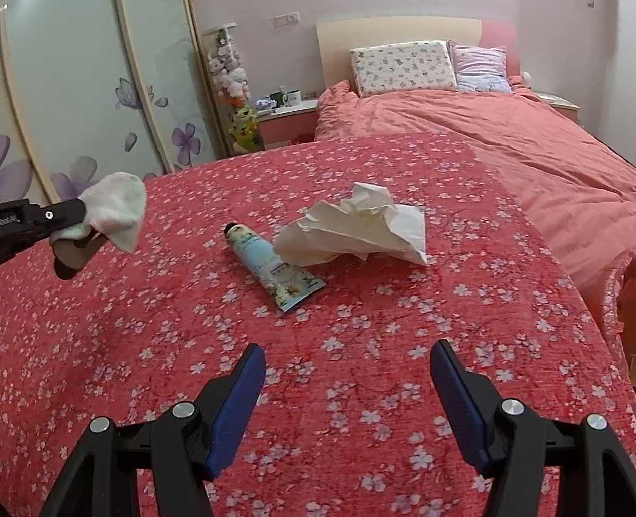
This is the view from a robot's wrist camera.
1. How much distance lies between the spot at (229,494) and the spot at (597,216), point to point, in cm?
92.8cm
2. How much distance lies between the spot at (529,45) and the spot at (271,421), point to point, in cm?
277.8cm
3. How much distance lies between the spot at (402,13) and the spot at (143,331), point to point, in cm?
233.5cm
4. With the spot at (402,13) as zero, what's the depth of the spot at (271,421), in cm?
-144.4cm
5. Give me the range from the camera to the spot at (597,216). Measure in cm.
56.6cm
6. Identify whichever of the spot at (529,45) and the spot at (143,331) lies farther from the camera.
the spot at (529,45)
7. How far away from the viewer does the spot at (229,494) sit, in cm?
12.5cm
